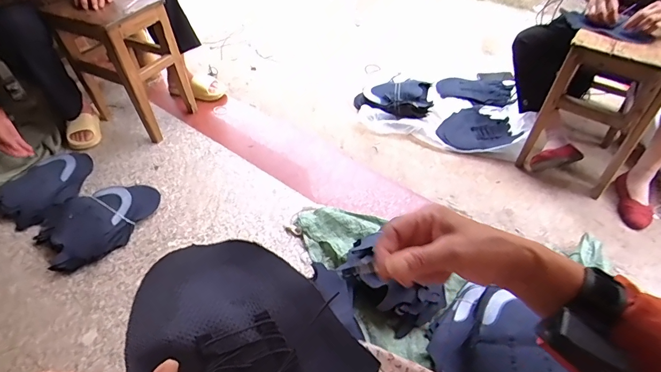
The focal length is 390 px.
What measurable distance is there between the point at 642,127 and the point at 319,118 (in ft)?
3.697

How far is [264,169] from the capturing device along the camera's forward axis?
127.8 cm

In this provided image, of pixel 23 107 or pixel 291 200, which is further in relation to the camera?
pixel 23 107

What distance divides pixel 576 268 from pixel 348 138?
105.3 cm

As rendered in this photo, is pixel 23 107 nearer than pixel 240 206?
No

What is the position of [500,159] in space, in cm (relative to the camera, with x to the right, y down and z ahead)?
(61.1, -9.7, 138.9)

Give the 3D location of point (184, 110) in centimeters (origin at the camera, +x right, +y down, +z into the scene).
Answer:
(-55.9, -29.0, 148.0)

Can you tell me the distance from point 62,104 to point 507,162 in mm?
1535

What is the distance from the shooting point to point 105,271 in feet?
3.263

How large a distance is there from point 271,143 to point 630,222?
1.188 meters

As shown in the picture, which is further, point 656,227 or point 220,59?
point 220,59

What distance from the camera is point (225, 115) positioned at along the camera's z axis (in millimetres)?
1474

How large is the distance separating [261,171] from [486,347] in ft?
2.648

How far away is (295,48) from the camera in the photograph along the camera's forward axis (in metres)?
2.010

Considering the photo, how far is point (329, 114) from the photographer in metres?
1.478

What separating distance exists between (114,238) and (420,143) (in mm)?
1024

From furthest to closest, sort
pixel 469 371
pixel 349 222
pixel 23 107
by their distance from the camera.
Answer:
pixel 23 107
pixel 349 222
pixel 469 371

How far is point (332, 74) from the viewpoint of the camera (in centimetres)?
171.8

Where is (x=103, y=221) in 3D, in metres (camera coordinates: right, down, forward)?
(-0.612, 0.094, 1.040)

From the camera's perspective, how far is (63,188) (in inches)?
46.42

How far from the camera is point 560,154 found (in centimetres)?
131.6

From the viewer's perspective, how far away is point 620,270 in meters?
1.051

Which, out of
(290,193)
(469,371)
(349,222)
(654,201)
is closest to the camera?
(469,371)
